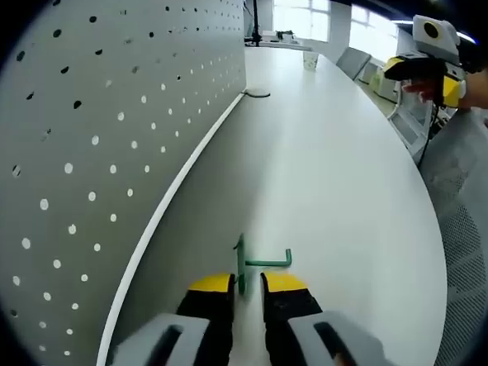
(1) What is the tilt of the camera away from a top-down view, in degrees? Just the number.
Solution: 41
